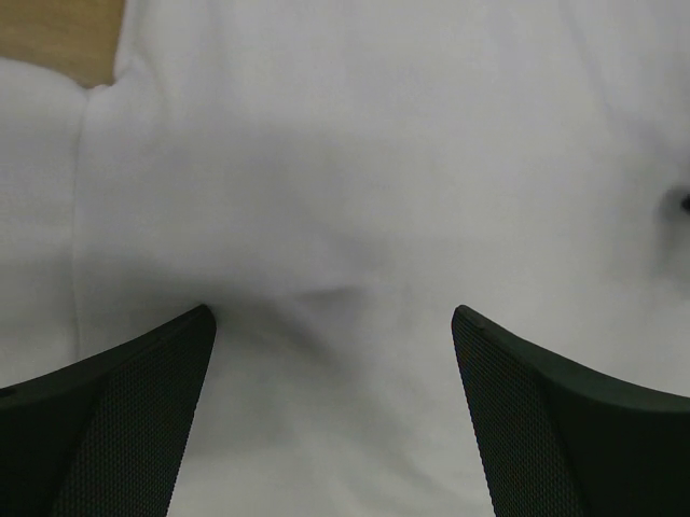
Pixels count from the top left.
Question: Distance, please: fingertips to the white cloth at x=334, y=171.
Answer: 55 mm

